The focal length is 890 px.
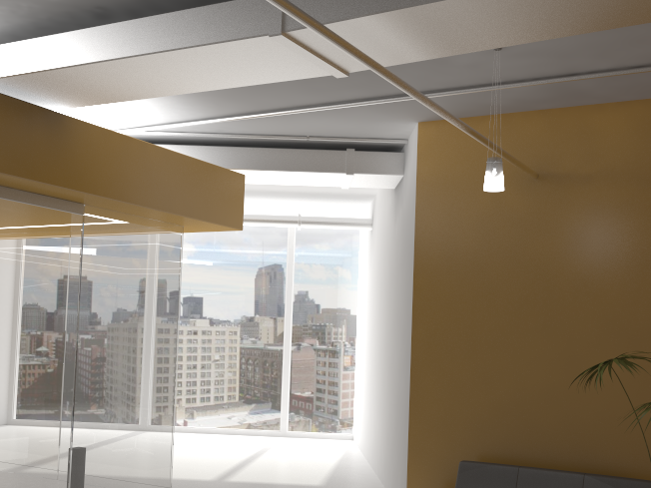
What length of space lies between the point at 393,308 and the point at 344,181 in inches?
71.7

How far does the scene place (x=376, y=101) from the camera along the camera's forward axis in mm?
9377

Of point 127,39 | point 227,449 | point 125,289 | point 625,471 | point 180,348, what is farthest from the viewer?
point 180,348

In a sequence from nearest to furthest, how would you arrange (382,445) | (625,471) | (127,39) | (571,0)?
(571,0) → (127,39) → (625,471) → (382,445)

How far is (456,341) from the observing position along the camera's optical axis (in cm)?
982

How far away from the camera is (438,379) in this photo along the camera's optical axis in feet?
32.4

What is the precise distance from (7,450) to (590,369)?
5303 millimetres

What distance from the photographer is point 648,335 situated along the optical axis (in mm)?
8935

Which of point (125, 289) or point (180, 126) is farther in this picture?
point (180, 126)

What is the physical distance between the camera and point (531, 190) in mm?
9646

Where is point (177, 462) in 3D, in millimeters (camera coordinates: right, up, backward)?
(-2281, -3370, -13379)

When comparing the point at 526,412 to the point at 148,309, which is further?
the point at 148,309

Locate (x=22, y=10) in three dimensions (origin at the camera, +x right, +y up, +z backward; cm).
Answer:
(-244, 189, -709)

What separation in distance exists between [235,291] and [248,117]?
8.40m

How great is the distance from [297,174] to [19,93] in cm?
445

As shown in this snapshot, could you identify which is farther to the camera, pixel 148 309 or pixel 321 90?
pixel 148 309

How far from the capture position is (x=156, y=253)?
1024 cm

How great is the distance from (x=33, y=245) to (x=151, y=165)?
1.59m

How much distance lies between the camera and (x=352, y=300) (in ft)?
59.6

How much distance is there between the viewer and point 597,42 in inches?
300

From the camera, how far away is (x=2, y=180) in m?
7.91

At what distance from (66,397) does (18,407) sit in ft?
2.13

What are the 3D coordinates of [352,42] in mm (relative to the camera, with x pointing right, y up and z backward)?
(186, 1401, -6284)
